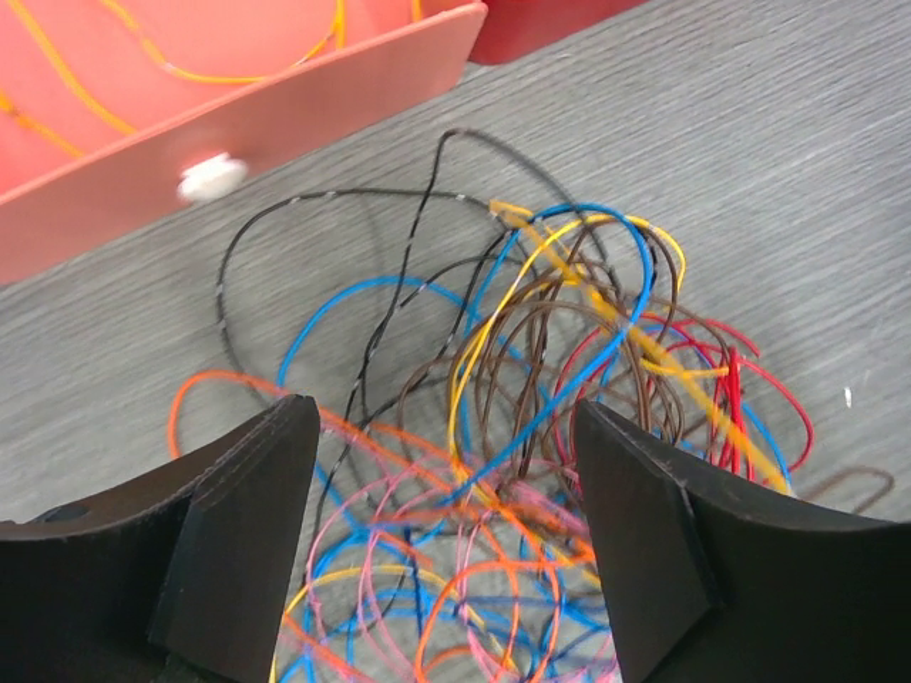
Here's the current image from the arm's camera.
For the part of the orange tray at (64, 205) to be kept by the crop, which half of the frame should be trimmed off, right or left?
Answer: Right
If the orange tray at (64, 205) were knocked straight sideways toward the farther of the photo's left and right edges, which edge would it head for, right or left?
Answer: Right
